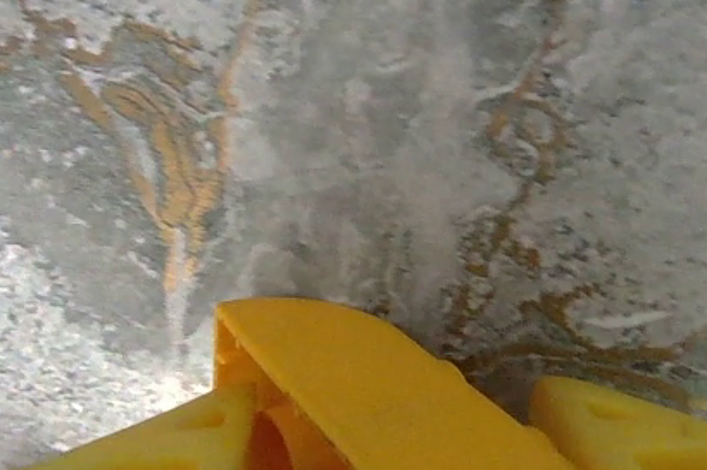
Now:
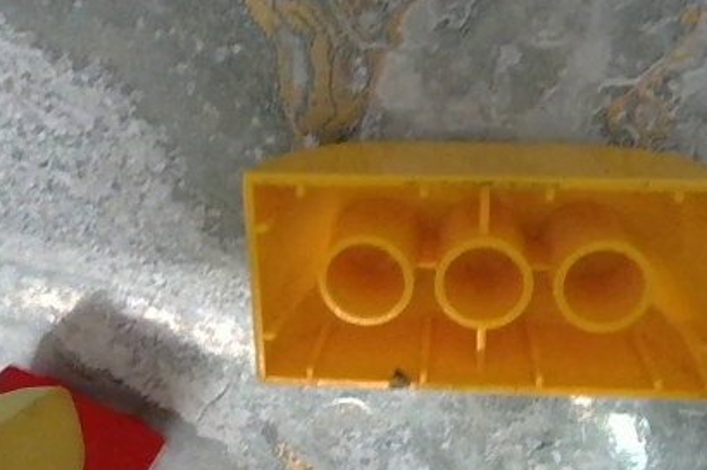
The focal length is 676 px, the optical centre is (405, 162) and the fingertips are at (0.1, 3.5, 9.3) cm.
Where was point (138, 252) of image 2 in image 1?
[52, 382]
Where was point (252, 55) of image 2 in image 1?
[97, 155]
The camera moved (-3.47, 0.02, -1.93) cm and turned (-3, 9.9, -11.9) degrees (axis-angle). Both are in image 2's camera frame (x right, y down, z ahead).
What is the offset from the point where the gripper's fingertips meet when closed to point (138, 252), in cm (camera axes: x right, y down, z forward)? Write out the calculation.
In image 1: (52, 382)
Lens distortion: small
Corrected for the turn = (52, 382) rotated by (3, -9.9, 11.9) degrees = (-147, 270)
Parallax in x = -147 - 138 = -285 px
Pixels from centre = -147 - 405 = -552 px
Depth = (focal length × move right - pixels from centre × move ahead) / parallax = (676 × (-3.47) - (-552) × (-1.93)) / (-285) = (-2345.72 - 1065.36) / (-285) = -3411.08 / (-285) = 12.0 cm
Right of the camera = (x - centre x) × depth / focal length = (138 - 405) × 12.0 / 676 = -4.7 cm
Down from the camera = (y - centre y) × depth / focal length = (252 - 162) × 12.0 / 676 = 1.6 cm
Offset = (right, down, depth) - fingertips = (-4.7, 1.6, 12.0) - (0.1, 3.5, 9.3) = (-4.8, -1.9, 2.7) cm
Would closing now pinch that exact spot? no
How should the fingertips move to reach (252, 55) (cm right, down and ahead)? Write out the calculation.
In image 1: (97, 155)
Lens distortion: small
Corrected for the turn = (97, 155) rotated by (3, -9.9, 11.9) degrees = (-46, 34)
Parallax in x = -46 - 252 = -298 px
Pixels from centre = -46 - 405 = -451 px
Depth = (focal length × move right - pixels from centre × move ahead) / parallax = (676 × (-3.47) - (-451) × (-1.93)) / (-298) = (-2345.72 - 870.43) / (-298) = -3216.15 / (-298) = 10.8 cm
Right of the camera = (x - centre x) × depth / focal length = (252 - 405) × 10.8 / 676 = -2.4 cm
Down from the camera = (y - centre y) × depth / focal length = (55 - 162) × 10.8 / 676 = -1.7 cm
Offset = (right, down, depth) - fingertips = (-2.4, -1.7, 10.8) - (0.1, 3.5, 9.3) = (-2.5, -5.2, 1.5) cm
Would closing now pinch that exact spot? no
